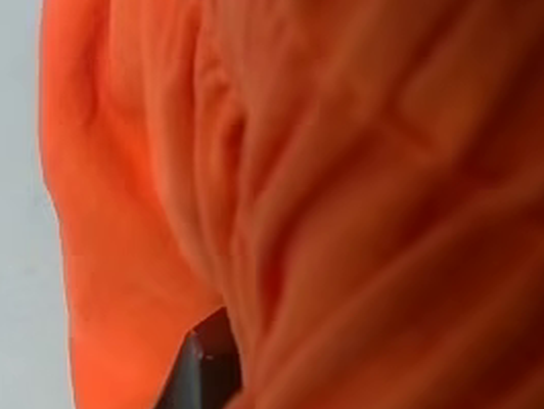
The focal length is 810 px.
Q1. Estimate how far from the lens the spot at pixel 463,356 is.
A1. The spot at pixel 463,356 sits about 7.1 centimeters away.

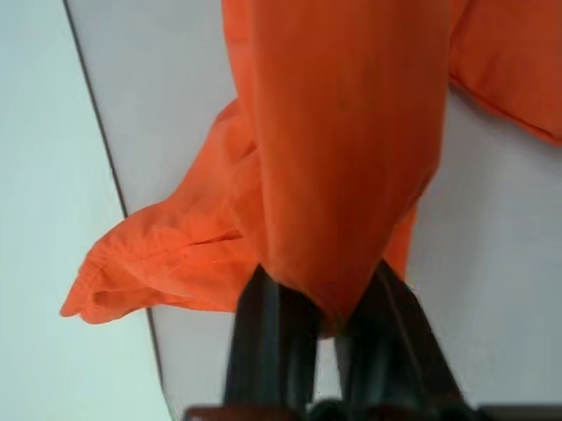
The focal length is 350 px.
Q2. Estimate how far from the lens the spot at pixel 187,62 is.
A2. The spot at pixel 187,62 sits about 25.3 centimeters away.

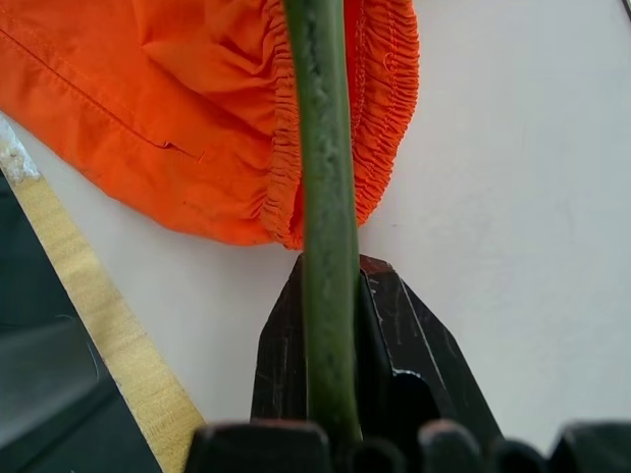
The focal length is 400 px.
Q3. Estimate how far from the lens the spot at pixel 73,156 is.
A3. The spot at pixel 73,156 sits about 18.4 centimeters away.

